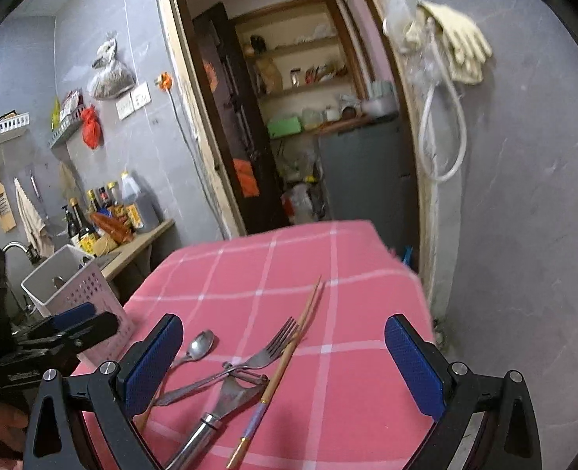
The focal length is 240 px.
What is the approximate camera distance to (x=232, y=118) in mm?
1432

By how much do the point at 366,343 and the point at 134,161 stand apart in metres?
0.968

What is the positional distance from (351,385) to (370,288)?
4.92 inches

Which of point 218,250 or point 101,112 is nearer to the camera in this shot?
point 218,250

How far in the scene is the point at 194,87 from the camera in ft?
2.190

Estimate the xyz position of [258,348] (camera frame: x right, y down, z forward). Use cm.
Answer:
(-3.2, 12.0, 23.3)

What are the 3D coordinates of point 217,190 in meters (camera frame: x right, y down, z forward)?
(-0.248, -0.159, 0.810)

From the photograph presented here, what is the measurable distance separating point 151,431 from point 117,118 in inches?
40.07

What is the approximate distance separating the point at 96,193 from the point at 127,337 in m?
0.922

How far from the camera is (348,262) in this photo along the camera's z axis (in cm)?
31.3

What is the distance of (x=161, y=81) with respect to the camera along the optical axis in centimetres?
60.9

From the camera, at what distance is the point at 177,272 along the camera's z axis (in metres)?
0.424

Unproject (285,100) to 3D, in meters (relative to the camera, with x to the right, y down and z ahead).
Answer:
(-0.025, -1.153, 1.827)

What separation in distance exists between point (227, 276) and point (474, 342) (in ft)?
2.814

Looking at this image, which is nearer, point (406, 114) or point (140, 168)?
point (406, 114)

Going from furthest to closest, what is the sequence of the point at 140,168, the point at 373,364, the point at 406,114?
1. the point at 140,168
2. the point at 406,114
3. the point at 373,364

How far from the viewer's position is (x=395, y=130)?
964 mm

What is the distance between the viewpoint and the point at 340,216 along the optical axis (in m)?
1.197

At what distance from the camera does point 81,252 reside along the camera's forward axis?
25.8 cm

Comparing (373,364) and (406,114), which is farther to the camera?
(406,114)

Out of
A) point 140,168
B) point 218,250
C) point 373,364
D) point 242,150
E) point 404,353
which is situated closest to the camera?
point 404,353

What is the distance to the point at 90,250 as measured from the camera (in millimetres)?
717

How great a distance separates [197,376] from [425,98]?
0.794 m
